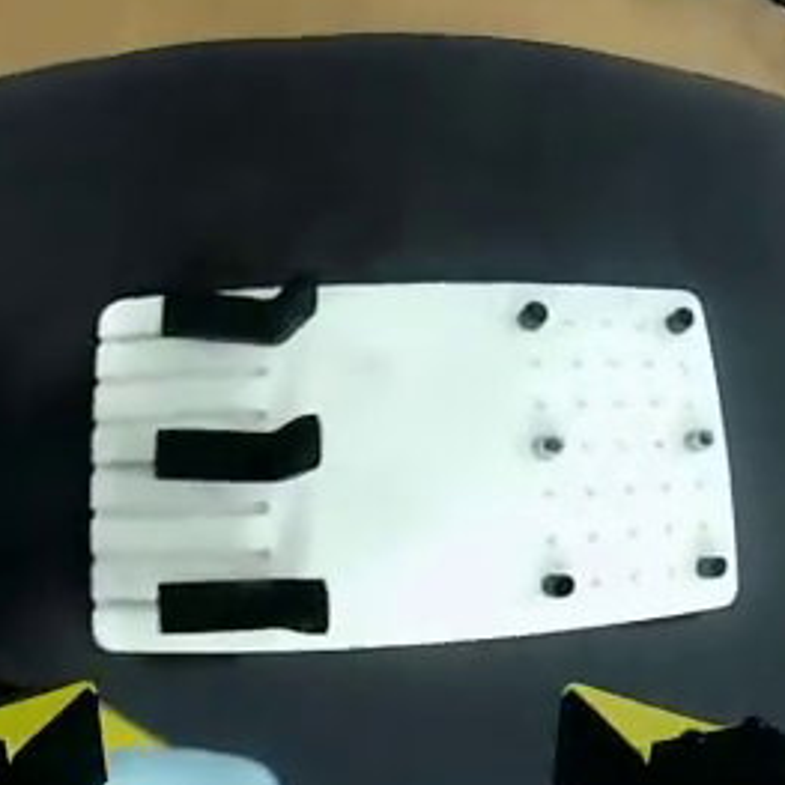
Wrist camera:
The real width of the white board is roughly 16 cm.
